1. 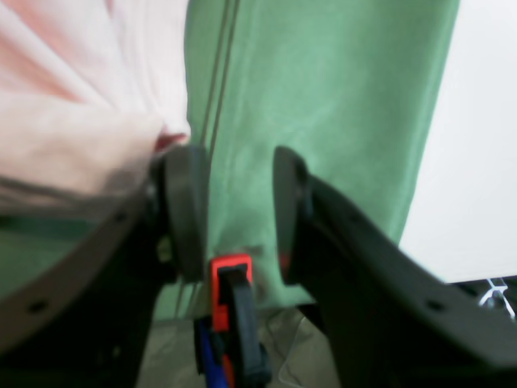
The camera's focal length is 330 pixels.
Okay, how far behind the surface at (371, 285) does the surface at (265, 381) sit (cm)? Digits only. 14.0
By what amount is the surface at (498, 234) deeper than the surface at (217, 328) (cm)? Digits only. 12.0
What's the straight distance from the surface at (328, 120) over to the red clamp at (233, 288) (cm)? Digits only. 13.3
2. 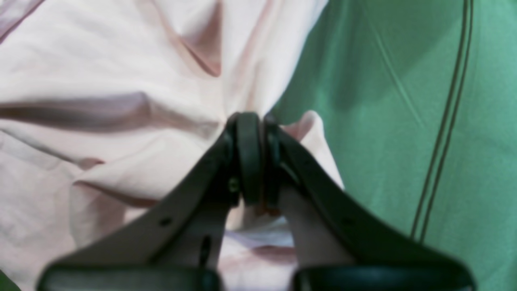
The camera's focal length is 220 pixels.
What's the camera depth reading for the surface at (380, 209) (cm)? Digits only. 17.7
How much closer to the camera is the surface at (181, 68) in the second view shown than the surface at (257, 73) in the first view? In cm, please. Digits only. 2.9
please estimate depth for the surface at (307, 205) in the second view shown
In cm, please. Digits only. 6.9
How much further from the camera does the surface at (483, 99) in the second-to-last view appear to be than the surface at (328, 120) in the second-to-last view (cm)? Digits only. 7.0
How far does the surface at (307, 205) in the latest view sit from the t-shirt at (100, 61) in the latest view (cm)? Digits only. 21.0
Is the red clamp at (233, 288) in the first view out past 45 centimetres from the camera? Nope
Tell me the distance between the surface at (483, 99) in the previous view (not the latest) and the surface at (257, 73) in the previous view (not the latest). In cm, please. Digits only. 22.4
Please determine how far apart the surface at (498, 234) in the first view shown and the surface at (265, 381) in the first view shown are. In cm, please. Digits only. 29.6
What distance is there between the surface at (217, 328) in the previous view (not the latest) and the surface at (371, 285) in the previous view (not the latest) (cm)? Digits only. 19.1
